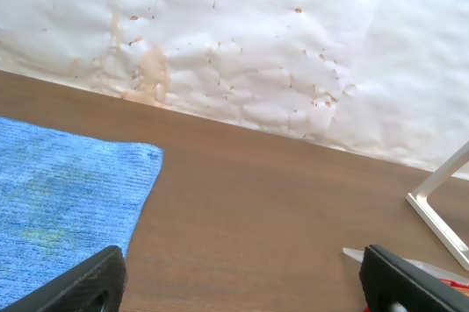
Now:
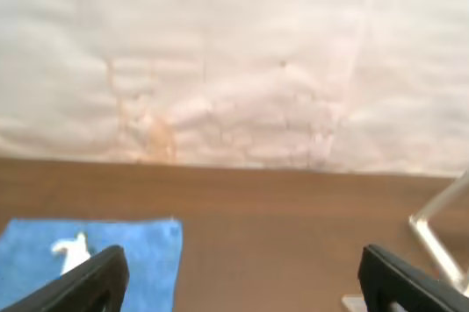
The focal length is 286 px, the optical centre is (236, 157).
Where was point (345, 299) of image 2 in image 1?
[345, 249]
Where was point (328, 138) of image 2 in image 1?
[330, 107]
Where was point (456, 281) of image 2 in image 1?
[461, 252]
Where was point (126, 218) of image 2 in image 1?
[98, 136]
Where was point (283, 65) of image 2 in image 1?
[298, 11]
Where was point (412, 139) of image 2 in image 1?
[414, 125]
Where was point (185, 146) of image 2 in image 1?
[178, 88]
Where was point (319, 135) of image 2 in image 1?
[321, 101]
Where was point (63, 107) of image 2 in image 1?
[50, 11]
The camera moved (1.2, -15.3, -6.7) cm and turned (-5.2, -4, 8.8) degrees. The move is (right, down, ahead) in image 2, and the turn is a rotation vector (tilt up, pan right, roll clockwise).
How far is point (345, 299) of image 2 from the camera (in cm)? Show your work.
In image 1: (345, 249)
Lens distortion: small
With the camera's turn undone = (345, 249) rotated by (5.2, 4, -8.8) degrees = (377, 204)
Parallax in y = 204 − 299 = -95 px
Pixels from centre = 204 − 157 = 47 px
Depth = (focal length × move down − pixels from centre × move ahead) ÷ parallax = (286 × (-15.3) − 47 × (-6.7)) ÷ (-95) = (-4375.8 − (-314.9)) ÷ (-95) = -4060.9 ÷ (-95) = 42.7 cm
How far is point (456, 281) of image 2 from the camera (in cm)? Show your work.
In image 1: (461, 252)
Lens distortion: small
With the camera's turn undone = (461, 252) rotated by (5.2, 4, -8.8) degrees = (501, 191)
Parallax in y = 191 − 281 = -90 px
Pixels from centre = 191 − 157 = 34 px
Depth = (focal length × move down − pixels from centre × move ahead) ÷ parallax = (286 × (-15.3) − 34 × (-6.7)) ÷ (-90) = (-4375.8 − (-227.8)) ÷ (-90) = -4148 ÷ (-90) = 46.1 cm
